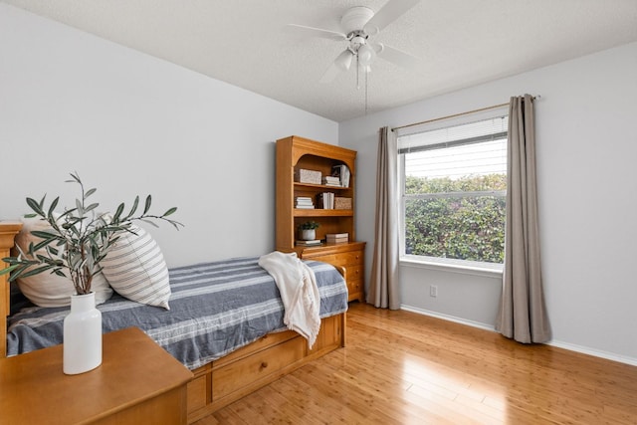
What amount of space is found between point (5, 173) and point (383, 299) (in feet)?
11.6

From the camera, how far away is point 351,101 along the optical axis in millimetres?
3605

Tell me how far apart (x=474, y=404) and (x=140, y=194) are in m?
2.84

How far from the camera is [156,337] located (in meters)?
1.53

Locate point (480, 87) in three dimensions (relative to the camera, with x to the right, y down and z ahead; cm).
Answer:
(166, -128, 316)

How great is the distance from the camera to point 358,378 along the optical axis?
216 centimetres

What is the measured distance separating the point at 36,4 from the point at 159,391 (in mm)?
2533

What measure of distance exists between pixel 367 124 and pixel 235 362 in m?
3.27

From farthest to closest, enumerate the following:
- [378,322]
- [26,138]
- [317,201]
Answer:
[317,201], [378,322], [26,138]

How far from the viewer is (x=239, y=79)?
3023mm

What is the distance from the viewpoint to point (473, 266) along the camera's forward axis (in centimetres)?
327

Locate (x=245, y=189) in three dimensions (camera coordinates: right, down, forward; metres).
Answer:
(-0.79, -0.25, 3.32)

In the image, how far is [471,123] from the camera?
3.24 m

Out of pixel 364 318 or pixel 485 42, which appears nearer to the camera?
pixel 485 42

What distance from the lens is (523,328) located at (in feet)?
8.94

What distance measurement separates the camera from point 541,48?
244 centimetres

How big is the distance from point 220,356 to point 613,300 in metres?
3.02

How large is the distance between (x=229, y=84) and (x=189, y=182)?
43.5 inches

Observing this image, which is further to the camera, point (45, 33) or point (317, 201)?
point (317, 201)

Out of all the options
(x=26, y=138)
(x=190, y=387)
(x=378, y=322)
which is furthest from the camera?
(x=378, y=322)

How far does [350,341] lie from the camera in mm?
2773

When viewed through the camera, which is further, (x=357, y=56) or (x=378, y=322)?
(x=378, y=322)

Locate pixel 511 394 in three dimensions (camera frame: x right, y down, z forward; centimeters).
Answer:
(123, 116, 197)
